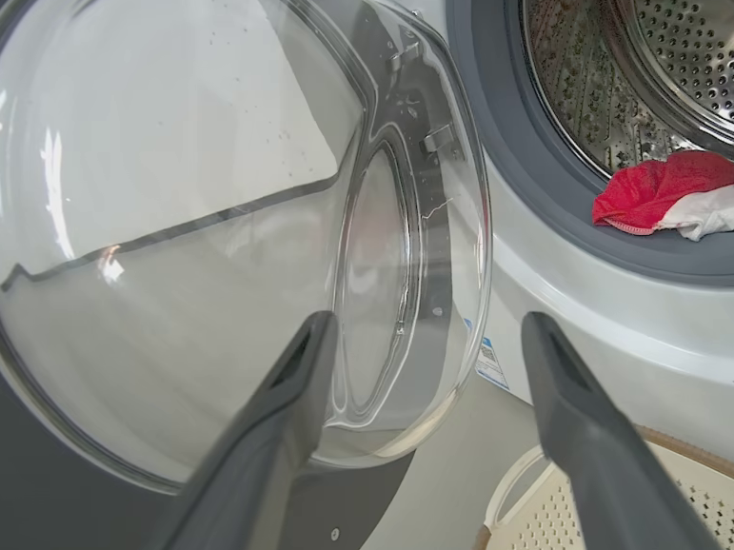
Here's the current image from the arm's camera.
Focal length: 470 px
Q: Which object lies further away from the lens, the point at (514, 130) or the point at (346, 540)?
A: point at (514, 130)
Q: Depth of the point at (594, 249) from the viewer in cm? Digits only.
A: 38.7
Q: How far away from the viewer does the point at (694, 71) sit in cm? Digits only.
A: 52.1
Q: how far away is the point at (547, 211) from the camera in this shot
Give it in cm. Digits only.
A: 40.4
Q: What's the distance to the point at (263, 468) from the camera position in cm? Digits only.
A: 6.9
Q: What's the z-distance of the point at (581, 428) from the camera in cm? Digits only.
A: 7.2
